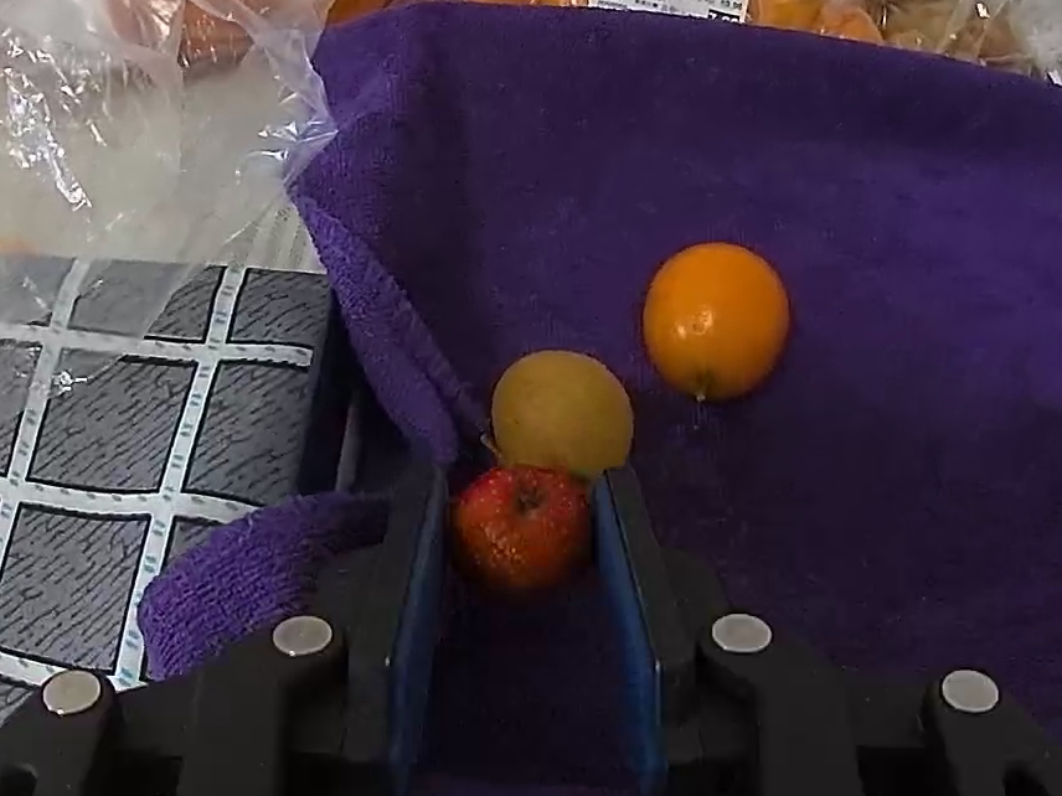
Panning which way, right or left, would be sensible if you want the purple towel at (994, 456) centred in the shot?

right

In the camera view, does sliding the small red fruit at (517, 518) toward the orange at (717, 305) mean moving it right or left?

right

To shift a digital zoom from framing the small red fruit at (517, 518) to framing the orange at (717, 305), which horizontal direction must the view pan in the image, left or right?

right

